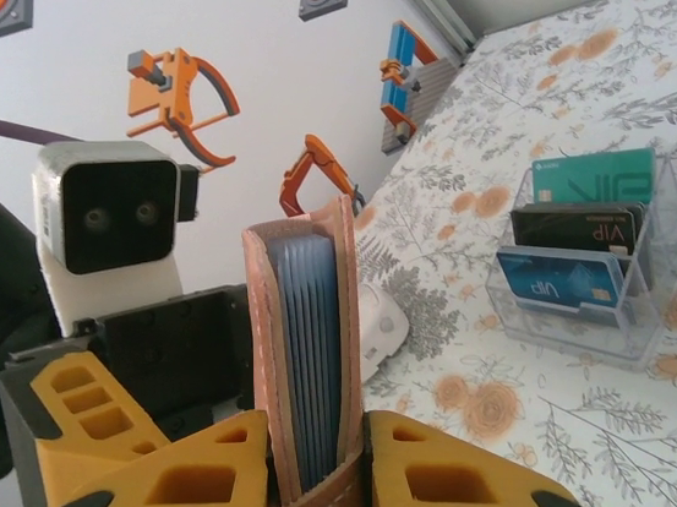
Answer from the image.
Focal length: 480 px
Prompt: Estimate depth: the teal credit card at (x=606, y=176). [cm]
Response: 31.6 cm

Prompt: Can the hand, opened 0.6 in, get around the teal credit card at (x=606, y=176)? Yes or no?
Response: no

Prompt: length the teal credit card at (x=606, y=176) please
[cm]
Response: 8.3 cm

